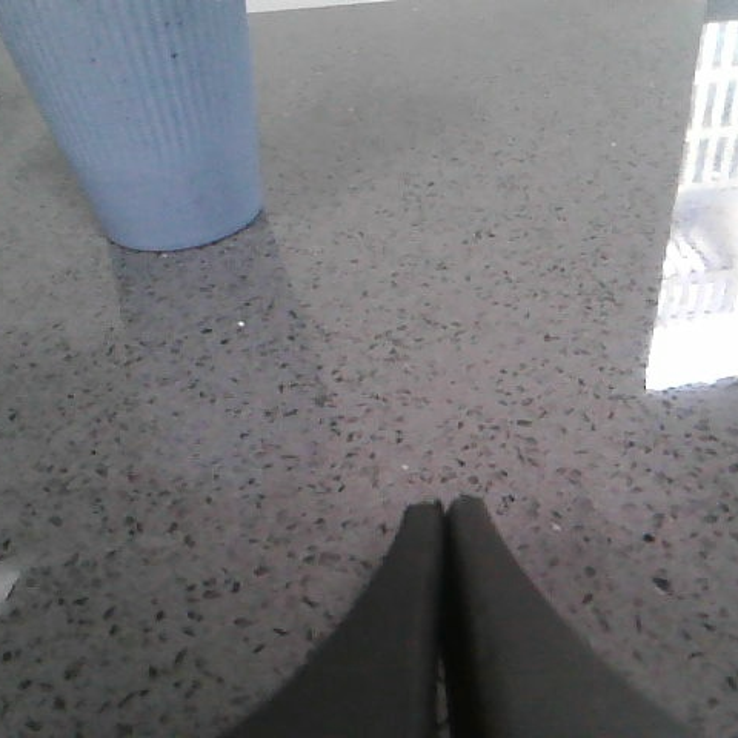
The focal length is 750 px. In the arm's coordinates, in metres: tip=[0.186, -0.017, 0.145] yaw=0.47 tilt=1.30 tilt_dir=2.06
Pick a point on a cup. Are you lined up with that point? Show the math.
Cup: at (131, 116)
Where the gripper would land if lowered straight down: (471, 666)
Gap right in the image ≈ -0.090 m
Gap up in the image ≈ 0.150 m
Image right, in the arm's axes = (cos(yaw), sin(yaw)) = (cos(0.47), sin(0.47)) = (0.892, 0.453)
Image up, in the arm's axes = (-sin(yaw), cos(yaw)) = (-0.453, 0.892)
Move = gap right * image right + gap up * image up = -0.090 * (0.892, 0.453) + 0.150 * (-0.453, 0.892) = (-0.148, 0.093) m
Target = tip + move = (0.186, -0.017) + (-0.148, 0.093) = (0.038, 0.076) m
Distance to move = sqrt((-0.148)^2 + 0.093^2) = 0.175 m
Lined up (within 0.02 m)? 0.175 >= 0.02, so no
